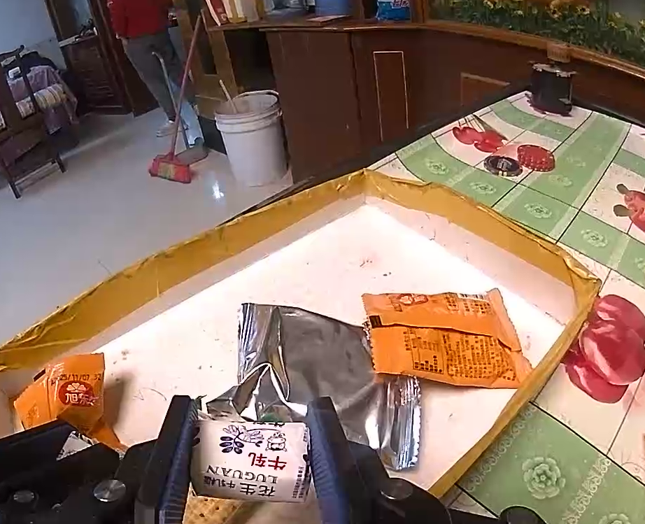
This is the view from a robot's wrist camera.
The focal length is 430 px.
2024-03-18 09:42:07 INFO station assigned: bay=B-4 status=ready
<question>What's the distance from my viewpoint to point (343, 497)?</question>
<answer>I'd estimate 2.9 in.</answer>
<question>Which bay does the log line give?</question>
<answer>The log line gives bay B-4.</answer>
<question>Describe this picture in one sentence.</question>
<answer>A gripper works over a shallow open box with snack packets in it, on a table with a green and white patterned cover, while a room with a broom, a white bucket and a person can be seen behind.</answer>
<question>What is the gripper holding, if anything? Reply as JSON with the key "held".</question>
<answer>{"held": "small white wrapped packet with printed writing"}</answer>
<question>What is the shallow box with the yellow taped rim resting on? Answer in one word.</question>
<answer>Table</answer>
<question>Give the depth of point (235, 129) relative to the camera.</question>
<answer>I'd say 70.9 in.</answer>
